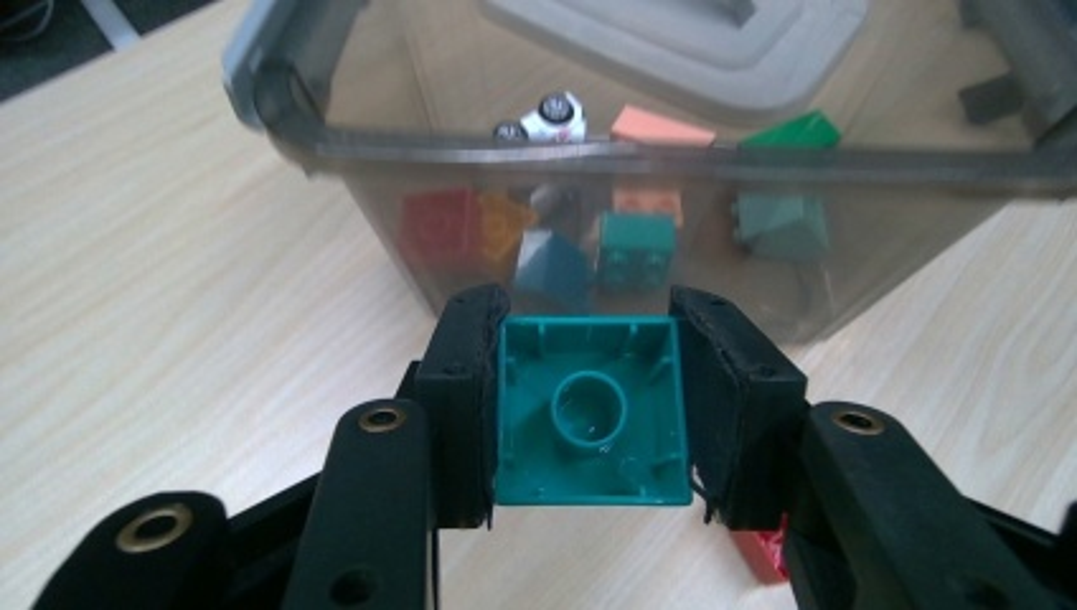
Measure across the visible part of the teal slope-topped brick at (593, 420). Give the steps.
Real span ≈ 3.1 cm
Edge pixels: (593, 318), (593, 504)
Apparent span = 504 - 318 = 186 px
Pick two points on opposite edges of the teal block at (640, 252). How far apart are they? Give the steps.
Real span ≈ 2.3 cm
Edge pixels: (600, 252), (671, 252)
Apparent span = 671 - 600 = 71 px
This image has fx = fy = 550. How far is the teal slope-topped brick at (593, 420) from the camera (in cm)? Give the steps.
Distance = focal length · real span / apparent span = 550 · 3.1 / 186 = 9.2 cm
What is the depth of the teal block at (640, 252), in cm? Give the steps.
Distance = focal length · real span / apparent span = 550 · 2.3 / 71 = 17.8 cm
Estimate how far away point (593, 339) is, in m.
0.10
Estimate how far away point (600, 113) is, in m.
0.33
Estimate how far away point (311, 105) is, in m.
0.17
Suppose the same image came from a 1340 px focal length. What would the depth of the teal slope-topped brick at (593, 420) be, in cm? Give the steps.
Distance = focal length · real span / apparent span = 1340 · 3.1 / 186 = 22.3 cm
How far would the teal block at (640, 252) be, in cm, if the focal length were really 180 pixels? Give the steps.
Distance = focal length · real span / apparent span = 180 · 2.3 / 71 = 5.8 cm
